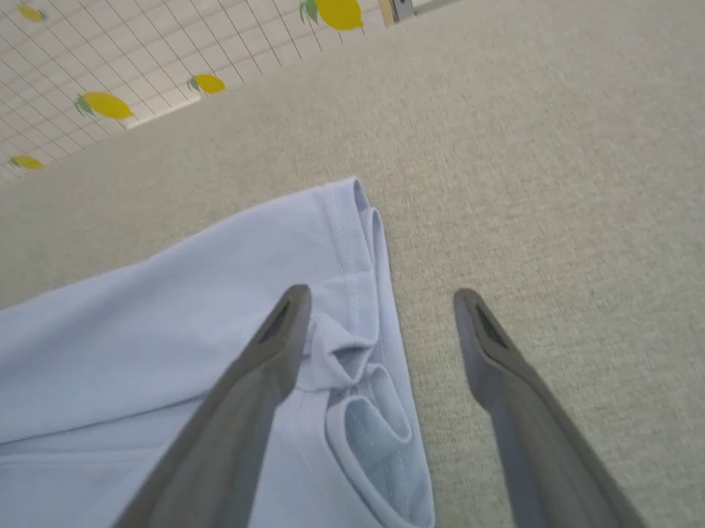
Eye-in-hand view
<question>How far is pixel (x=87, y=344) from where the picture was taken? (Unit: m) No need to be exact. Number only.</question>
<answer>0.21</answer>
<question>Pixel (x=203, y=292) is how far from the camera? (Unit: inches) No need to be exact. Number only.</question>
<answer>8</answer>
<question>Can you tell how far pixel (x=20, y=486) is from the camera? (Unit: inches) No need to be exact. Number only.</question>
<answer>8</answer>
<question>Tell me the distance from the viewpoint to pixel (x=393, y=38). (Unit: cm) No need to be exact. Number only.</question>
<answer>31</answer>
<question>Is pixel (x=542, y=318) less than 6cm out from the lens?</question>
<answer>nope</answer>
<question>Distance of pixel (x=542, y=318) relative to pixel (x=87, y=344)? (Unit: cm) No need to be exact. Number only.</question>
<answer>24</answer>
